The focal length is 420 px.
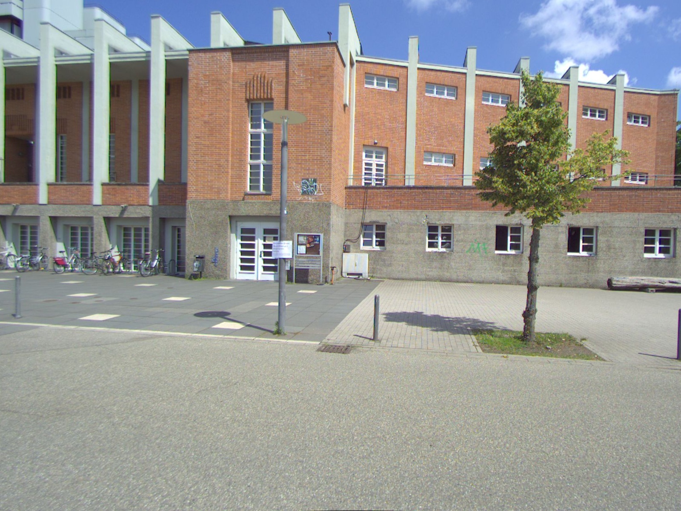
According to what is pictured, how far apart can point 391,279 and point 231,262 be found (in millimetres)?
6645

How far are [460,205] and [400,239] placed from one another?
299 centimetres

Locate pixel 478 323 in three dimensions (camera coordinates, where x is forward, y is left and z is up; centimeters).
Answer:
(884, -294, -140)

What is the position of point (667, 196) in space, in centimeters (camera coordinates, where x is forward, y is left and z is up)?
(1660, -1334, 232)

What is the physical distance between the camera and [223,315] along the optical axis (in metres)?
9.15

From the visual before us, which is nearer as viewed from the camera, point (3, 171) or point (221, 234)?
point (221, 234)

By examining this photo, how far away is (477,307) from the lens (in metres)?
10.9

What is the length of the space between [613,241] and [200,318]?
16623mm

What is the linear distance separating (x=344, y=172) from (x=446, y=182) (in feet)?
18.7

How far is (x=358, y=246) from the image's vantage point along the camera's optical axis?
63.2 ft

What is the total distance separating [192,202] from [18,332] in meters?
10.6

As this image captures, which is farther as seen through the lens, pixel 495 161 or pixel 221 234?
pixel 221 234

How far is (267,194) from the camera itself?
16.9 meters

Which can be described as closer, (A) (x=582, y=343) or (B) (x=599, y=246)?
(A) (x=582, y=343)

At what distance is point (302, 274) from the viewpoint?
16.6 m

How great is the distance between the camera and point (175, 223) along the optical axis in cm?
2046

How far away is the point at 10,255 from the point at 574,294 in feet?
79.9

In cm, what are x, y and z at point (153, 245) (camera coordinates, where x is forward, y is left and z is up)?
(2007, 880, 43)

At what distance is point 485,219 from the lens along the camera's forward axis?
1802 centimetres

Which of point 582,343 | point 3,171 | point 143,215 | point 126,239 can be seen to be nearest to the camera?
point 582,343

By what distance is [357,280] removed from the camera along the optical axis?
1687 centimetres

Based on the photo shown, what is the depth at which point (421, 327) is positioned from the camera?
8396 millimetres

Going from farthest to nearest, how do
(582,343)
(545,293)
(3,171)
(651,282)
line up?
(3,171), (651,282), (545,293), (582,343)
